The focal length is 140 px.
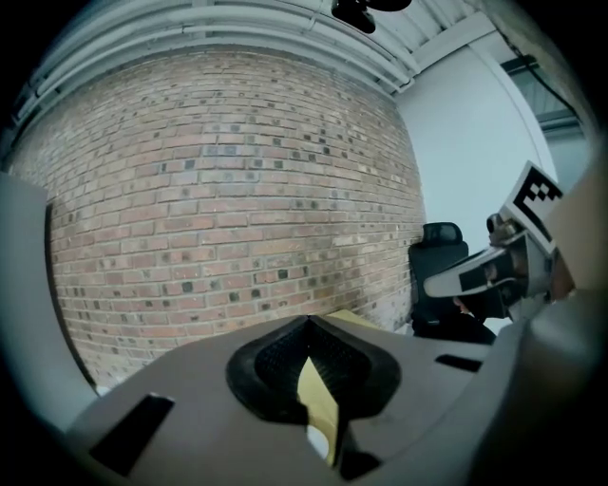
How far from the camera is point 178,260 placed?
423 mm

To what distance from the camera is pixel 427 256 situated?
88.0 centimetres

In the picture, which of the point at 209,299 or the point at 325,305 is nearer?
the point at 209,299

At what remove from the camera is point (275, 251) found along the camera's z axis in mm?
573

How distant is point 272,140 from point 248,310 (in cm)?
75.1

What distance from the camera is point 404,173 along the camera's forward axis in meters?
0.962

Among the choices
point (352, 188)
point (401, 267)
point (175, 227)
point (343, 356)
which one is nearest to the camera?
point (343, 356)

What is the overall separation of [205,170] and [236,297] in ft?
1.695

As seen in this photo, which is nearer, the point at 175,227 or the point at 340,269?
the point at 175,227

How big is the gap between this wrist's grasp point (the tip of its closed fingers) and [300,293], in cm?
53.4

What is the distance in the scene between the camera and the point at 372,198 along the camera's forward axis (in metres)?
0.795

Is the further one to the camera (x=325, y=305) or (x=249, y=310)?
(x=325, y=305)

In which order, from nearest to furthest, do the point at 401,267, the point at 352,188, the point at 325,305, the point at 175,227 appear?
the point at 175,227, the point at 325,305, the point at 352,188, the point at 401,267

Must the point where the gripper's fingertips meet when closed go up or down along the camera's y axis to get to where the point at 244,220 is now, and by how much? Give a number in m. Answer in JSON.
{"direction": "up", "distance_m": 0.145}

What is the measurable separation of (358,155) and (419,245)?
0.794 meters

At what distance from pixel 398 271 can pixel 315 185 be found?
0.811 m

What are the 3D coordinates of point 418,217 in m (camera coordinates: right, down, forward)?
(0.957, -0.228, 1.032)

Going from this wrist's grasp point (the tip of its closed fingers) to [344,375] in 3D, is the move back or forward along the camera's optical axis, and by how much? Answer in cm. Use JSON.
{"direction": "back", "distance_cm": 4.5}

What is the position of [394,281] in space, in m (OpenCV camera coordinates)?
(0.611, 0.258, 0.885)

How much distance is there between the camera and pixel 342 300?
0.705m

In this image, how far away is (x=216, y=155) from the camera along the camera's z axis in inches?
18.45

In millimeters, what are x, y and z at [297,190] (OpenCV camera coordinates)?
(-38, -240, 610)

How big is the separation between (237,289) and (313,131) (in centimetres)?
84.5

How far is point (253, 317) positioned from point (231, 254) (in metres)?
0.271

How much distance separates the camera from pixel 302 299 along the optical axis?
2.031 feet

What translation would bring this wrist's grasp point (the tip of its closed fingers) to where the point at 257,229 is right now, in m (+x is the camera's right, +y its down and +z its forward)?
(-0.199, -0.113, 0.435)

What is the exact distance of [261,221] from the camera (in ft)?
1.806
